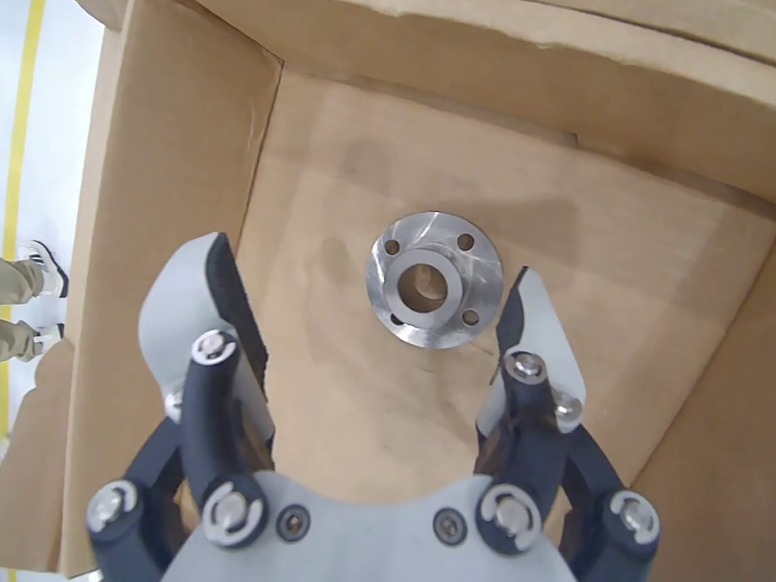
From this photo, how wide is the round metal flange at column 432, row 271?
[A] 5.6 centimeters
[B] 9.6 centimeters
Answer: A
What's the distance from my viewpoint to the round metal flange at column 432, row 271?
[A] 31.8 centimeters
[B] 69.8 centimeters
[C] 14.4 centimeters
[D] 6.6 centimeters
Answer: C
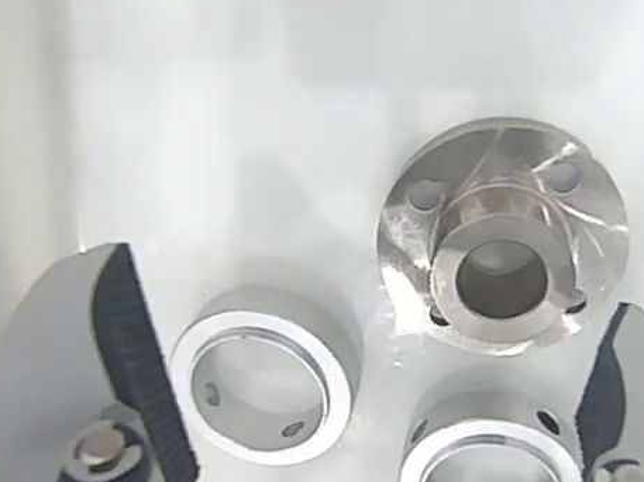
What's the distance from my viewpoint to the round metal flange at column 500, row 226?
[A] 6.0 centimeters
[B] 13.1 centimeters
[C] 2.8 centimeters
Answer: B
